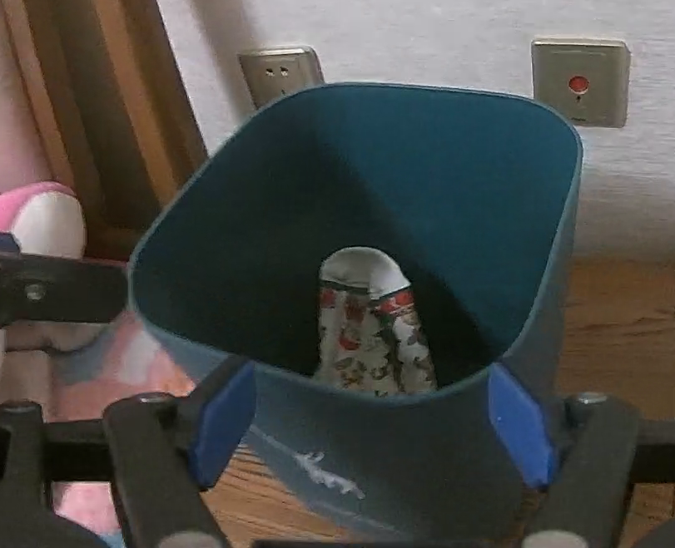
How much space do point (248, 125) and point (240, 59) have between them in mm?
220

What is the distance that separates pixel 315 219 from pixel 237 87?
9.33 inches

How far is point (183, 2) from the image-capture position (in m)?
0.553

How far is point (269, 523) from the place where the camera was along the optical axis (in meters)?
0.465

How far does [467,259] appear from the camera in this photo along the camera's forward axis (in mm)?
440

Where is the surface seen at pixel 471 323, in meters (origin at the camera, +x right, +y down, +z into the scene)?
(0.103, 0.039, 0.474)

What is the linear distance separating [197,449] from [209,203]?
11.93 inches

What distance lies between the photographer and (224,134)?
663mm

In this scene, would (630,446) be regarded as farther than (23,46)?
No

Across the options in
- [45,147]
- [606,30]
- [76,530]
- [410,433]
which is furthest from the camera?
[45,147]

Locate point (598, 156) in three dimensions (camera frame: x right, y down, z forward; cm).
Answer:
(23.1, -10.2, 51.4)

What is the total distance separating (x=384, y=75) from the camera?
0.546 meters

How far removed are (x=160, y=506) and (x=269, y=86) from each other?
22.53 inches

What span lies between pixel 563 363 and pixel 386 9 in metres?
0.338

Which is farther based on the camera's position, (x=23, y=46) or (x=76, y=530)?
(x=23, y=46)

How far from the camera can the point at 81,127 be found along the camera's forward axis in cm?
59.0

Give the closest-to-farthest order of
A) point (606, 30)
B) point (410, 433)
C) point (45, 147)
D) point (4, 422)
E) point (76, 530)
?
point (76, 530) < point (4, 422) < point (410, 433) < point (606, 30) < point (45, 147)

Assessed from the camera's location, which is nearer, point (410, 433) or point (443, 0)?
point (410, 433)

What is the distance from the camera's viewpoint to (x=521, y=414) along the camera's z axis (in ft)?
0.342

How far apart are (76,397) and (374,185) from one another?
1.131 feet

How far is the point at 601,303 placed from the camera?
535 mm

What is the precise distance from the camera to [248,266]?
40.8cm

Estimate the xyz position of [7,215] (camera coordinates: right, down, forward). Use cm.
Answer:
(-29.1, -4.6, 49.4)
